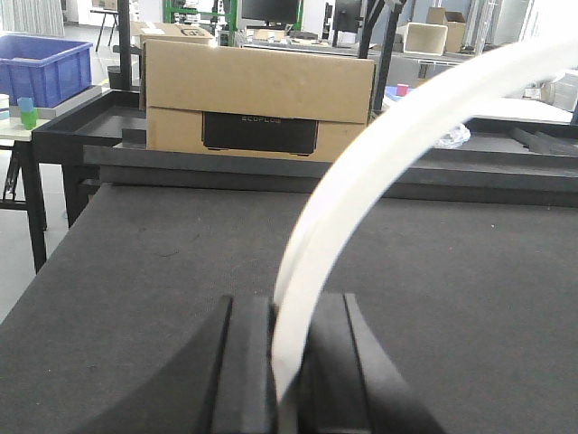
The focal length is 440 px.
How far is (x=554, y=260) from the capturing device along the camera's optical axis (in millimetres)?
798

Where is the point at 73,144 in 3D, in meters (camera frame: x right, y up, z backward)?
(-0.567, 0.145, -1.235)

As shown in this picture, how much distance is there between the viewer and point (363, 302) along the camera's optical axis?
0.633m

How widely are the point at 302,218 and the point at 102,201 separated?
83.1 centimetres

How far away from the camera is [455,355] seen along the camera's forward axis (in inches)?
21.84

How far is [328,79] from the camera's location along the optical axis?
2.947ft

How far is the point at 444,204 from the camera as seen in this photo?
0.976 metres

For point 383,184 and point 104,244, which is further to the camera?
point 104,244

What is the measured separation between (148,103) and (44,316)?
1.524 ft

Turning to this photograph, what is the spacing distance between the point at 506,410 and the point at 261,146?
0.625 m

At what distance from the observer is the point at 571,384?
0.526 m

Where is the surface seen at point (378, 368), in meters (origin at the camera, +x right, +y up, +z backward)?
(0.018, -0.031, -0.081)

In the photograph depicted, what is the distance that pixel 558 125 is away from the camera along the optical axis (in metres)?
1.894

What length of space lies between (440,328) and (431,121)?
1.896 ft

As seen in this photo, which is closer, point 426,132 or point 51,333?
point 426,132

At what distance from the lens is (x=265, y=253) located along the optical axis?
72.7cm

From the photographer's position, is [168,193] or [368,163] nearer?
[368,163]

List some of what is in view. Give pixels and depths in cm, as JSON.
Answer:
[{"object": "PVC pipe", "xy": [362, 164], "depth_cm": 8.6}, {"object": "blue bin", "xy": [41, 68], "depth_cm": 133.1}, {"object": "cardboard box", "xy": [257, 99], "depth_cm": 89.5}]
